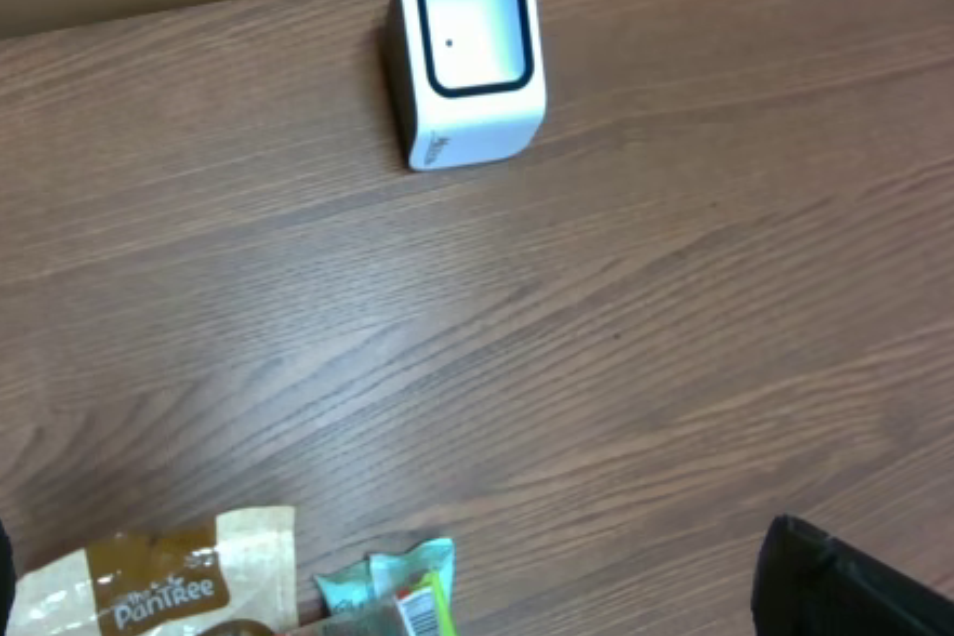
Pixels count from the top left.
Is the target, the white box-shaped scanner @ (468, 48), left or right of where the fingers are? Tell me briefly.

For the white box-shaped scanner @ (468, 48), it's right.

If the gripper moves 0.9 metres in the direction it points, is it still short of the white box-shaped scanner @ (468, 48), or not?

no

